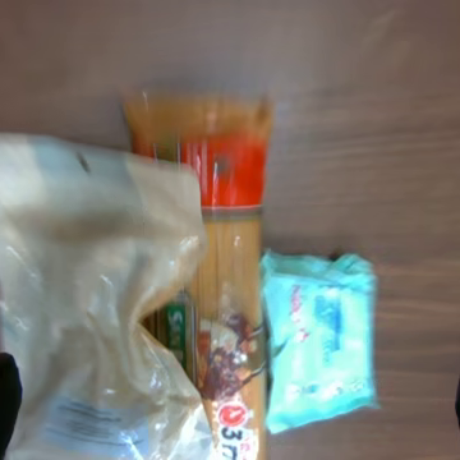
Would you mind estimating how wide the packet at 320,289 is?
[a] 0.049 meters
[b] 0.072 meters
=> b
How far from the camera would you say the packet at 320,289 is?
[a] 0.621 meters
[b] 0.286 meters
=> b
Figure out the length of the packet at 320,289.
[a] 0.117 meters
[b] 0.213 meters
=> a
